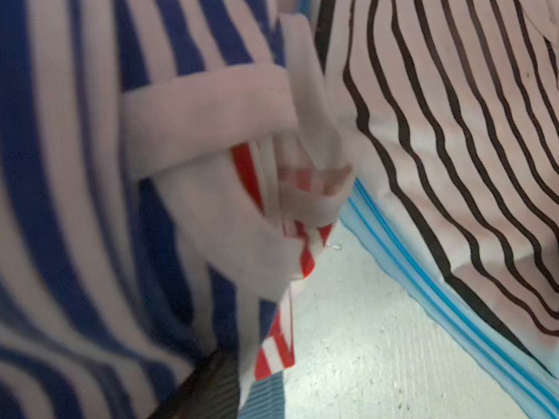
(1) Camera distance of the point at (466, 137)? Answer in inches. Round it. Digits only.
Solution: 7
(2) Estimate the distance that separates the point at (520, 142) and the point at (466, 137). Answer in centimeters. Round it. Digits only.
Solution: 4
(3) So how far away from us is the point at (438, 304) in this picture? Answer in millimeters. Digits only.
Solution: 195
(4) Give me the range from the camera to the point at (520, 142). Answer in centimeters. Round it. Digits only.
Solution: 20
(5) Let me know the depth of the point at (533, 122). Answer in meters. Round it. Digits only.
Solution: 0.20
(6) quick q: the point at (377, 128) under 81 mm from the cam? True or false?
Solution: False.
